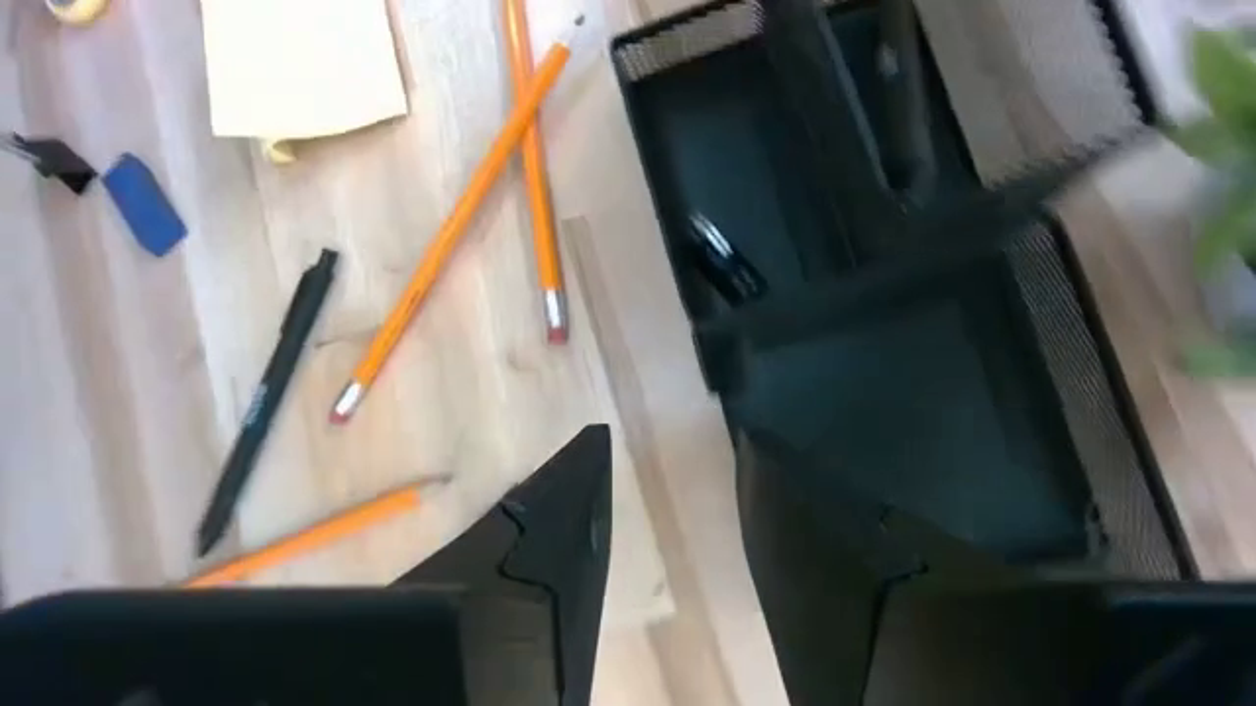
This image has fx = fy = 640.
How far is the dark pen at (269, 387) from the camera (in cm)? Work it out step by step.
Physical span ≈ 14.8 cm
Edges: (198, 554), (329, 250)
Apparent span = √((329 − 198)² + (554 − 250)²) = 331 px
Depth = focal length × physical span / apparent span = 640 × 14.8 / 331 = 28.6 cm
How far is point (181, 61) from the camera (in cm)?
30.8
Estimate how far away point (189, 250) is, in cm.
29.8
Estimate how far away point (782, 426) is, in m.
0.230
